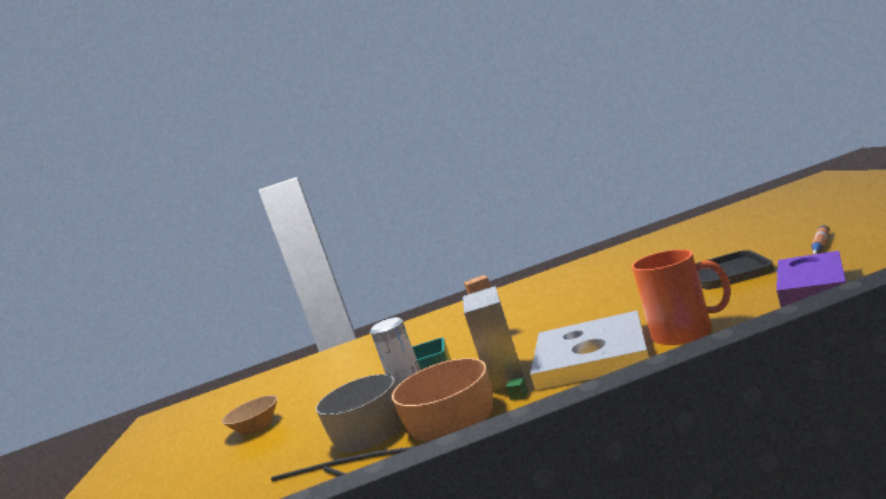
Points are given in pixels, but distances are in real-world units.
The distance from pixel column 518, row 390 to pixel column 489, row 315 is 0.112 meters.
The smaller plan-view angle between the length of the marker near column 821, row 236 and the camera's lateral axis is 52°.
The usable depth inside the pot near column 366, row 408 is 0.060 meters.
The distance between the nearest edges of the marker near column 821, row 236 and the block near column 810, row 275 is 0.083 meters.
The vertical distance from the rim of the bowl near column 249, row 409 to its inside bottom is 0.032 meters.
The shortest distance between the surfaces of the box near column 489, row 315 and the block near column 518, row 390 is 0.025 meters.
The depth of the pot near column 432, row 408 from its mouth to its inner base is 0.051 meters.
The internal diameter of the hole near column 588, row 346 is 0.050 meters.
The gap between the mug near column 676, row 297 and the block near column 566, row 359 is 0.010 meters.
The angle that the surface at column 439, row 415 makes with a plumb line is 4°.
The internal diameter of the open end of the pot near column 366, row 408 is 0.117 meters.
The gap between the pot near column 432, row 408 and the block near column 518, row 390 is 0.019 meters.
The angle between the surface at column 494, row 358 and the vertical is 0°.
